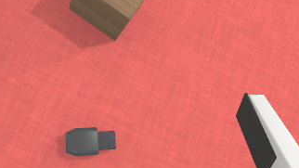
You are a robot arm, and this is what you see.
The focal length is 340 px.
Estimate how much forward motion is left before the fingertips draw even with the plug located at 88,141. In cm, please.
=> Approximately 4.5cm.
